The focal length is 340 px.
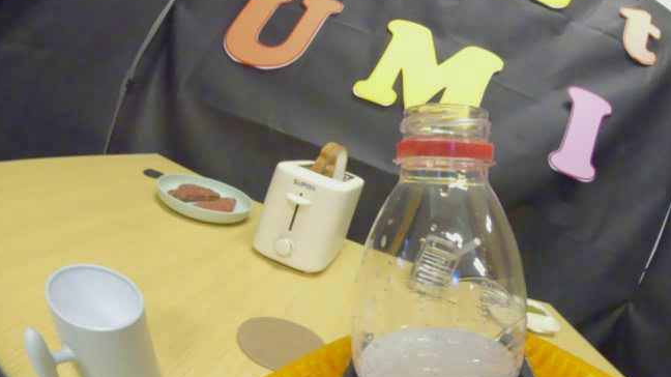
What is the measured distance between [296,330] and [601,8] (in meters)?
1.303

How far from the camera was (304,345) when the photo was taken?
0.311 metres

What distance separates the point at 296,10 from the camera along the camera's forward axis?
854mm

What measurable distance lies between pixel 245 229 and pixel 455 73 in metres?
0.654

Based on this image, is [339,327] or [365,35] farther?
[365,35]

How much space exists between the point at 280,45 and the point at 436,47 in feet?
1.386

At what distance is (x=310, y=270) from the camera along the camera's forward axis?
0.498m

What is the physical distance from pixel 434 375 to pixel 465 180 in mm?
67

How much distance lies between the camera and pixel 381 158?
0.812 m

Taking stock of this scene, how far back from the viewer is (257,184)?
2.821ft

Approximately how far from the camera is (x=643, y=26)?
683mm

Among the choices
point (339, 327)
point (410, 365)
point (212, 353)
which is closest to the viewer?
point (410, 365)

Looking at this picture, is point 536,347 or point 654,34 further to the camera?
point 654,34

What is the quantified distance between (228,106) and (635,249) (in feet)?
4.193

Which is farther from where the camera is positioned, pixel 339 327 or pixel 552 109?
pixel 552 109

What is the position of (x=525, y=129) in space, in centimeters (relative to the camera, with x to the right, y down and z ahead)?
(47.6, -18.1, 76.0)

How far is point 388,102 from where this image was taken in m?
0.812

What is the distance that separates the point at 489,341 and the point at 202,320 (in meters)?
0.308

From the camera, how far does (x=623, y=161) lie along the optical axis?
0.716 meters

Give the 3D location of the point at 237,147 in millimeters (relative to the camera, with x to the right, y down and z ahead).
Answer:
(-263, -122, 868)

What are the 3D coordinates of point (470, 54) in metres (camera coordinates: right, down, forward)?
(0.333, -0.418, 0.787)

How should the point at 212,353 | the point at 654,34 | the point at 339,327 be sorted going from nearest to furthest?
1. the point at 212,353
2. the point at 339,327
3. the point at 654,34

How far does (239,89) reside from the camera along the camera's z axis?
2.851ft
